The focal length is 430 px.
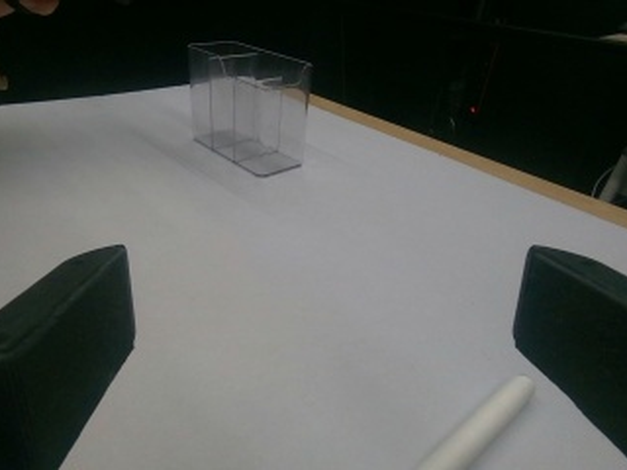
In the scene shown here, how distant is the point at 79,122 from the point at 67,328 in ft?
1.69

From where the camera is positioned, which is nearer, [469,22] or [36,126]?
[36,126]

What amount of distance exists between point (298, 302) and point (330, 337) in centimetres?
3.3

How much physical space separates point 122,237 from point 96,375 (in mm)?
253

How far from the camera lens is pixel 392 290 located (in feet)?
0.95

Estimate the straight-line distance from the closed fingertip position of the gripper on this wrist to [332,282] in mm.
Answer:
177

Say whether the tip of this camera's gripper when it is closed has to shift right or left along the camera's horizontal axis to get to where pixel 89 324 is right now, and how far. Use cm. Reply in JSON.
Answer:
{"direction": "left", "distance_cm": 3.7}

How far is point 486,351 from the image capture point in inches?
9.93

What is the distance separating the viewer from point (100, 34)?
0.89m

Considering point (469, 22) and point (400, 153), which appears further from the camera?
point (469, 22)

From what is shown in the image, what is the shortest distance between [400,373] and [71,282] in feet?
0.64

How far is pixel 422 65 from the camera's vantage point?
159.1cm

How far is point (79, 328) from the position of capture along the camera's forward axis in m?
0.07

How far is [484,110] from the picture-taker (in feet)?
6.78

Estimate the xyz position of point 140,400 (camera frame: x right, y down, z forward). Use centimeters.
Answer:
(-8.1, 7.8, 19.3)

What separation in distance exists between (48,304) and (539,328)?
0.09m

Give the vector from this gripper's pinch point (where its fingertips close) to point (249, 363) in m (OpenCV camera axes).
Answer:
(-0.033, 0.061, 0.108)

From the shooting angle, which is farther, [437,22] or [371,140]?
[437,22]

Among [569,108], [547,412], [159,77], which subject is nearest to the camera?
[547,412]

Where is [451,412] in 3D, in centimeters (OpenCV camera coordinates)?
(6.7, 8.7, 21.4)

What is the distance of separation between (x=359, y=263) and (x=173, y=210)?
0.16m

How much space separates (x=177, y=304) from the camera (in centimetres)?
25.1

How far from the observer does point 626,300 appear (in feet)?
0.24

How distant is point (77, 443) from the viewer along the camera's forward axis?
0.17m

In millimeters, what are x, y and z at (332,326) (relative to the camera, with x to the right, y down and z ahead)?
(10, 54, 253)

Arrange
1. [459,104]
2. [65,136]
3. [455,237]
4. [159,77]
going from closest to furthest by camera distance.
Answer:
[455,237] < [65,136] < [159,77] < [459,104]

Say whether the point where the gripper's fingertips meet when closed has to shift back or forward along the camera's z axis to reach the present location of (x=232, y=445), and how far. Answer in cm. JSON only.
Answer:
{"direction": "forward", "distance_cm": 6.9}
